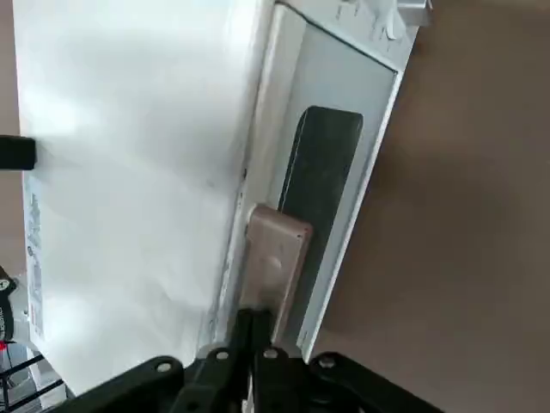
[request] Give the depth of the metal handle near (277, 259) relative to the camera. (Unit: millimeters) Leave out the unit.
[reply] 135
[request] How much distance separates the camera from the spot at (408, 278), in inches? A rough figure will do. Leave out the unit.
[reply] 12
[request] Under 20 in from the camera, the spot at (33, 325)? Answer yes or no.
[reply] yes
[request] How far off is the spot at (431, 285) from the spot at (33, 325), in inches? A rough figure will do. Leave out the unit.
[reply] 13
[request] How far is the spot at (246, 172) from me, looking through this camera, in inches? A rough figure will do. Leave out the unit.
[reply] 5
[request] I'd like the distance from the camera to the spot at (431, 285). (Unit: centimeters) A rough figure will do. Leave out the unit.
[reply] 28
